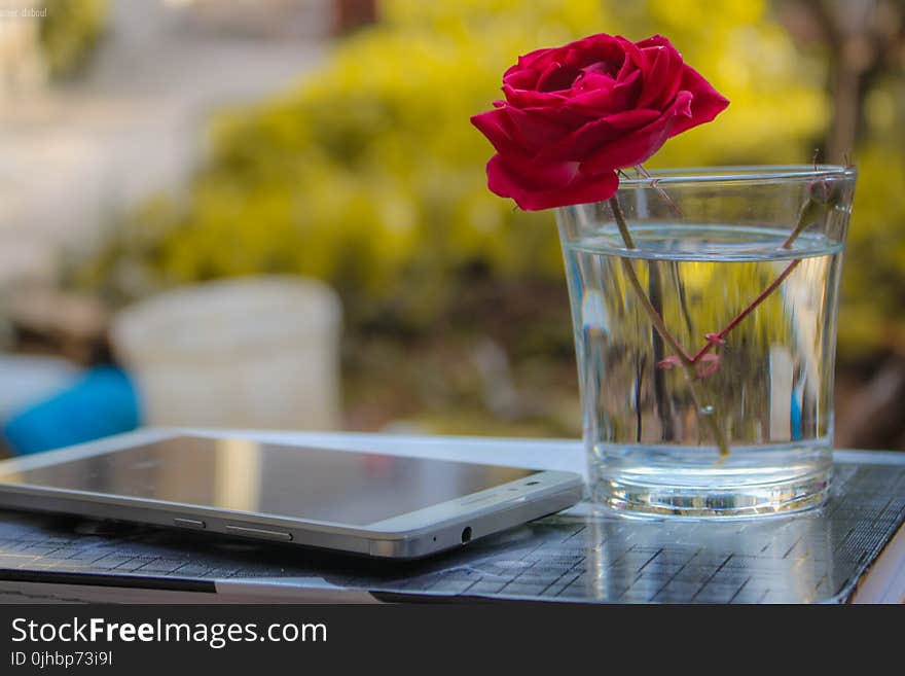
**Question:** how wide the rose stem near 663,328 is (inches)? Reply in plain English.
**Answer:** Somewhere near 0.1 inches.

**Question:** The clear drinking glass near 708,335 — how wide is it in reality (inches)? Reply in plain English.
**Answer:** I'd say 2.9 inches.

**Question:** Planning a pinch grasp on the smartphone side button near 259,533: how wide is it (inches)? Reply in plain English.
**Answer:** Around 0.1 inches, I'd say.

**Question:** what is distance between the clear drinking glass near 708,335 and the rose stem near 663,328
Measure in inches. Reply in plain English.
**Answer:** Best guess: 0.5 inches.

